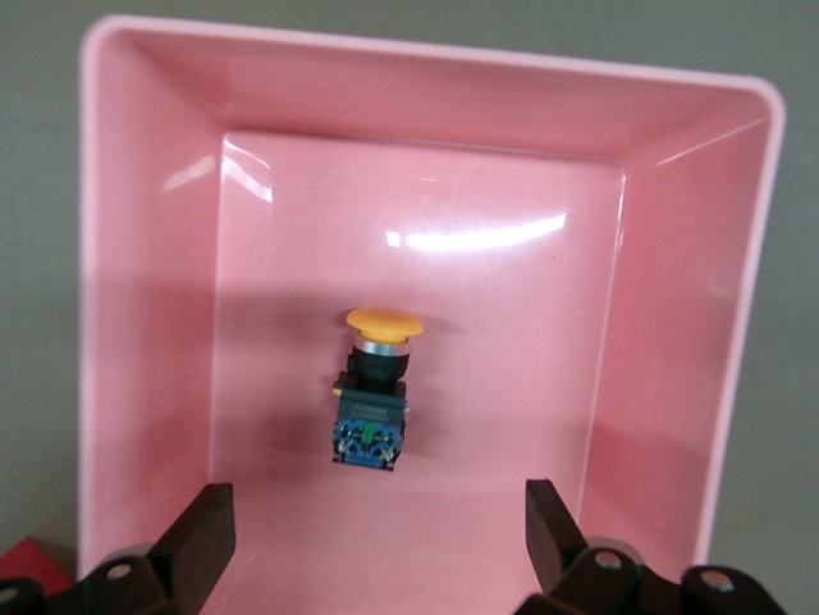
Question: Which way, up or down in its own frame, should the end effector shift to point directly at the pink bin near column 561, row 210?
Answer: up

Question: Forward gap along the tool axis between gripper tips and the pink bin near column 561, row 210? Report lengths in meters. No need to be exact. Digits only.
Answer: 0.11

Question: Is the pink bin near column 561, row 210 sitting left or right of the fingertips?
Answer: right

